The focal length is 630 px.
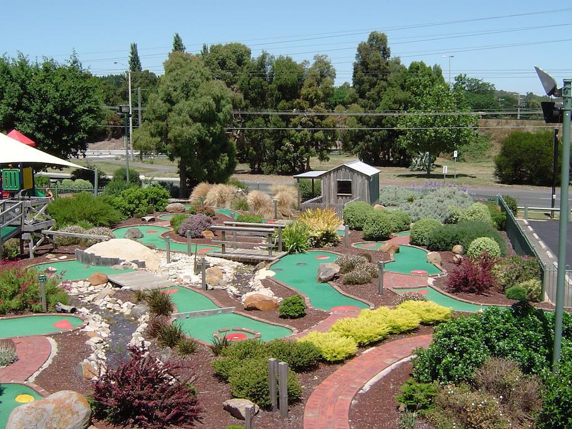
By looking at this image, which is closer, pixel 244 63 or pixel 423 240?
pixel 423 240

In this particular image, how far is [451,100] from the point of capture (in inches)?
2191

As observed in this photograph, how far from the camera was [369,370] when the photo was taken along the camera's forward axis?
35.0 feet

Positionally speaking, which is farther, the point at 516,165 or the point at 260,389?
the point at 516,165

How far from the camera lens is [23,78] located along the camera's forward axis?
39.5 m

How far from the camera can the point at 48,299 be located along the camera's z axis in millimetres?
14667

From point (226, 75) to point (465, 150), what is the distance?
2968cm

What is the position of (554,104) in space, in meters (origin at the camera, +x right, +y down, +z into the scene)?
(3.56, -1.45, 8.40)

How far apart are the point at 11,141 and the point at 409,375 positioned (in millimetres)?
10608

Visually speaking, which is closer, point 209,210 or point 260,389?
point 260,389

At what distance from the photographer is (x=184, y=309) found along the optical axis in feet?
49.4

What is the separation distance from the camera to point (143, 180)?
40.8 meters

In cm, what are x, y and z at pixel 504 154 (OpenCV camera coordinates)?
(1801, -494, 5218)

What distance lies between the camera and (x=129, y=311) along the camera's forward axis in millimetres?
14799

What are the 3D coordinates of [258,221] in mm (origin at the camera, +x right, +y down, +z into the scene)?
(-1125, 268, 25766)

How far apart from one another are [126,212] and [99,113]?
16.2 m

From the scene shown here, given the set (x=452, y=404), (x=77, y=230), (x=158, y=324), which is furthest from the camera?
(x=77, y=230)

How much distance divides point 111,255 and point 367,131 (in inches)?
1919

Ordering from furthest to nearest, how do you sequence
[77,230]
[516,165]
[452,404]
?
1. [516,165]
2. [77,230]
3. [452,404]

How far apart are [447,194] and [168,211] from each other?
42.8 feet

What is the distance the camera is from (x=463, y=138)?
2132 inches

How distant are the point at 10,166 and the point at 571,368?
2330cm

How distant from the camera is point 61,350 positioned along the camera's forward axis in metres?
11.7
